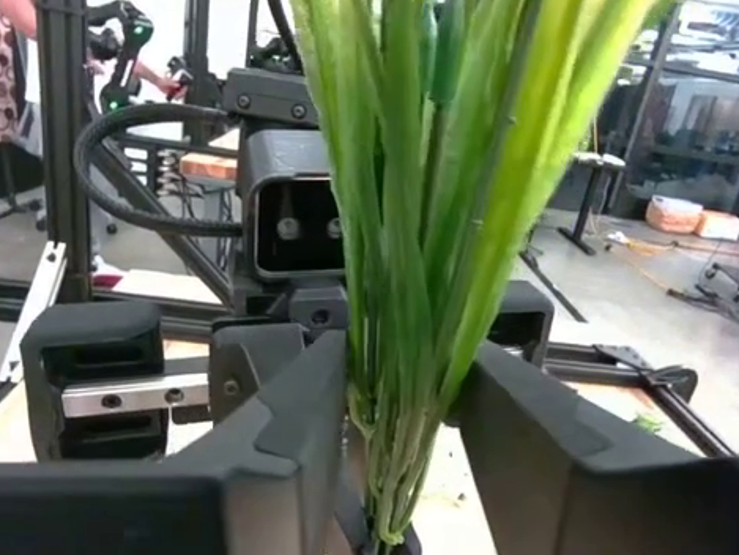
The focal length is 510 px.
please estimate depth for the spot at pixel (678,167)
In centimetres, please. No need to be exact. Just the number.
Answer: 493
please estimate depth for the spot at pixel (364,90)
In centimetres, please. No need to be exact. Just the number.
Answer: 8
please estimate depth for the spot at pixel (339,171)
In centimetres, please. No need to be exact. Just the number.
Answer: 8
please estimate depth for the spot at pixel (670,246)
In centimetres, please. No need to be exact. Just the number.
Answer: 475
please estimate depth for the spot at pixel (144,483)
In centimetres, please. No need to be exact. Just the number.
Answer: 3
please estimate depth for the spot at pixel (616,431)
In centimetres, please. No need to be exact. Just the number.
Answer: 7
